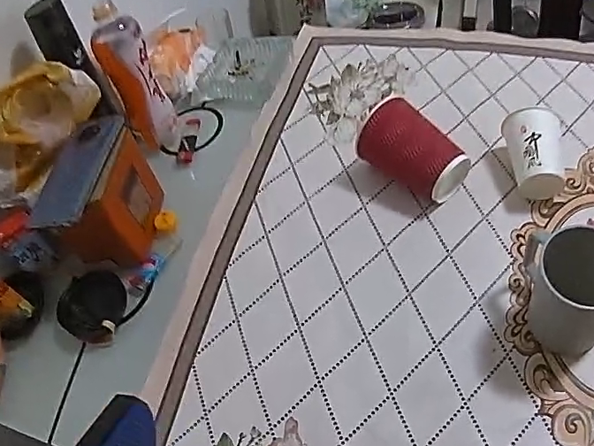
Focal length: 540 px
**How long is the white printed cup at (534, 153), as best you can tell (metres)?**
I make the white printed cup at (534, 153) about 0.106 metres.

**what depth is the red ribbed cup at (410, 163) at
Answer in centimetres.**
Maybe 57.2 centimetres.

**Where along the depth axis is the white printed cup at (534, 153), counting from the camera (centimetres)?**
Around 56.4 centimetres.

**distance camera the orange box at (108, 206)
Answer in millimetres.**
About 515 millimetres.

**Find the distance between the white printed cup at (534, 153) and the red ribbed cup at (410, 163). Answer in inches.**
approx 5.3 inches

